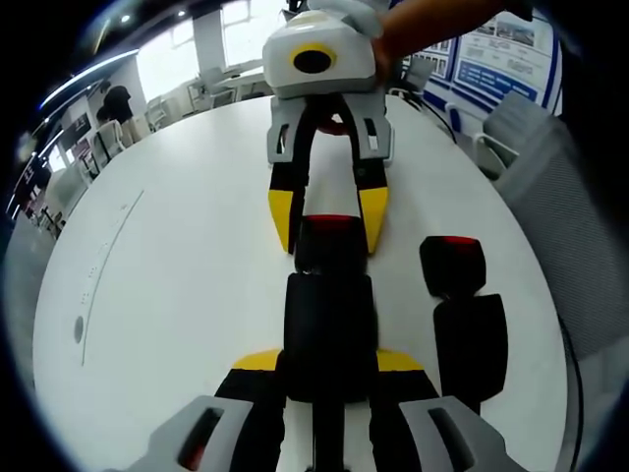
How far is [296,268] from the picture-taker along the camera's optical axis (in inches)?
5.73

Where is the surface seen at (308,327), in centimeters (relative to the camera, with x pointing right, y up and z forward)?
(-0.7, -3.8, 9.7)

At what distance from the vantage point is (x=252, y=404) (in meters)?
0.057

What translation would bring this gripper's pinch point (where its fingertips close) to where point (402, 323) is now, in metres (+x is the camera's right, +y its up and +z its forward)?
(0.052, 0.008, 0.016)

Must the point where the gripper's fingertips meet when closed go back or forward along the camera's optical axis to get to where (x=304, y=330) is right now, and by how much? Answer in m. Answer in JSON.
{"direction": "back", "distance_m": 0.019}

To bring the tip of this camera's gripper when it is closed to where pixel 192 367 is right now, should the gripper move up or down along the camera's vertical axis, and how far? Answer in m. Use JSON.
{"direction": "down", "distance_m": 0.027}

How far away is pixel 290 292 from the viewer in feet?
0.403

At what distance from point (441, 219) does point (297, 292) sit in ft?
0.526

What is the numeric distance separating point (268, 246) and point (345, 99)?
0.137 metres

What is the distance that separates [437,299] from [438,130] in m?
0.375

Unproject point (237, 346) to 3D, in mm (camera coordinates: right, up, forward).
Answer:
(-59, -66, 125)

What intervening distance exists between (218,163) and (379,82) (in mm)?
241

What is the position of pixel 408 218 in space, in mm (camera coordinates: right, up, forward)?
(82, 31, 185)

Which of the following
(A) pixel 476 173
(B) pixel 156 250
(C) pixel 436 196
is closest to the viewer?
(B) pixel 156 250

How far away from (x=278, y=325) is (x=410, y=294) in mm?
98

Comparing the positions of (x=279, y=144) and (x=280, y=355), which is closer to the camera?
(x=280, y=355)

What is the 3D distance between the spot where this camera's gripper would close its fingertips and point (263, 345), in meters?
0.044

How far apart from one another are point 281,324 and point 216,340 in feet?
0.168

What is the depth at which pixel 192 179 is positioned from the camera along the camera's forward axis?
0.793 feet

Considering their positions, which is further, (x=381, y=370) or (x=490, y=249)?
(x=490, y=249)

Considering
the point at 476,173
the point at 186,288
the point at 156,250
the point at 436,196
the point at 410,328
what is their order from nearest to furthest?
the point at 410,328 < the point at 186,288 < the point at 156,250 < the point at 436,196 < the point at 476,173

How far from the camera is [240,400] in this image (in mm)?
58

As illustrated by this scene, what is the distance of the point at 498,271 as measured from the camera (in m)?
0.148

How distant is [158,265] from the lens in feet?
0.534

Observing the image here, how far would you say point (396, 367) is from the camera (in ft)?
0.268

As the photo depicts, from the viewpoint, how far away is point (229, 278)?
0.507 feet

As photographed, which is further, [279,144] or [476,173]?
[476,173]
